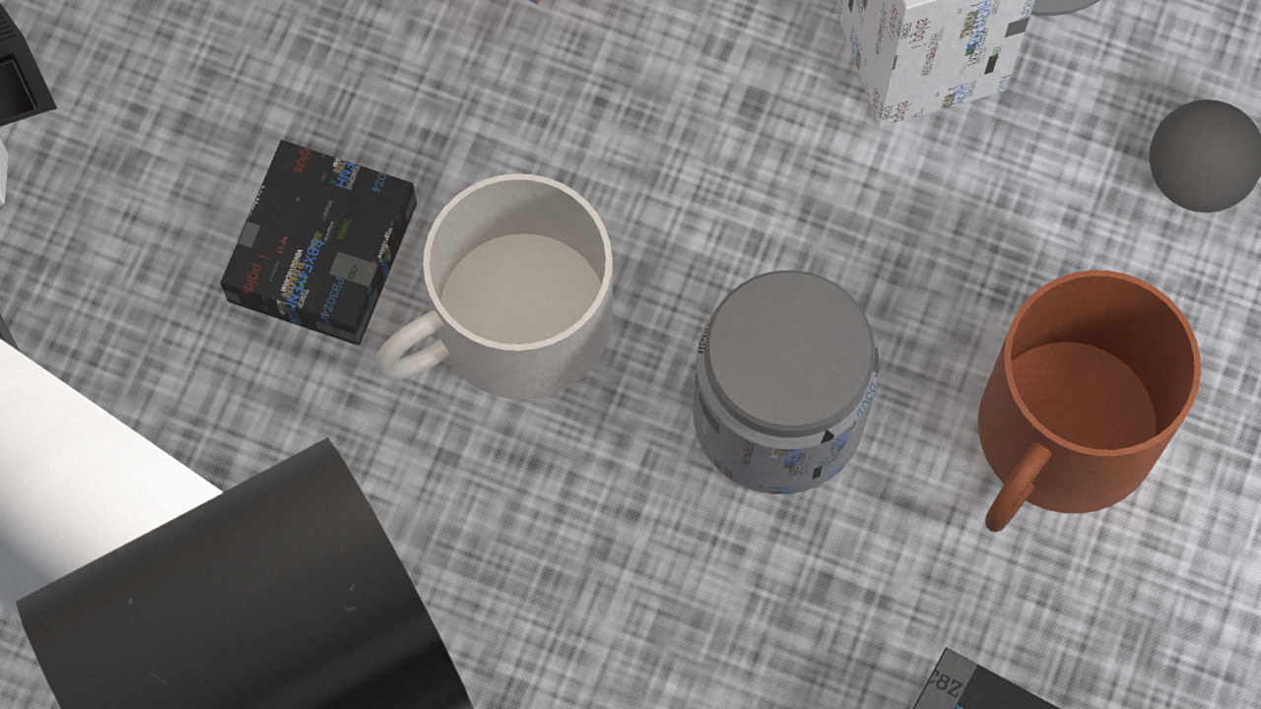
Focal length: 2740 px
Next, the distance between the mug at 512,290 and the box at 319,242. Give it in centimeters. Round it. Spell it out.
ten centimetres
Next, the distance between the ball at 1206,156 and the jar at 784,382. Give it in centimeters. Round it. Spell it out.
twenty-six centimetres
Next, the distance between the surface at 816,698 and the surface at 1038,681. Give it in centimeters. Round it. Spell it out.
eleven centimetres
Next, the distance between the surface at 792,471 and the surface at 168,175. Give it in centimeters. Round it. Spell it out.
thirty-six centimetres
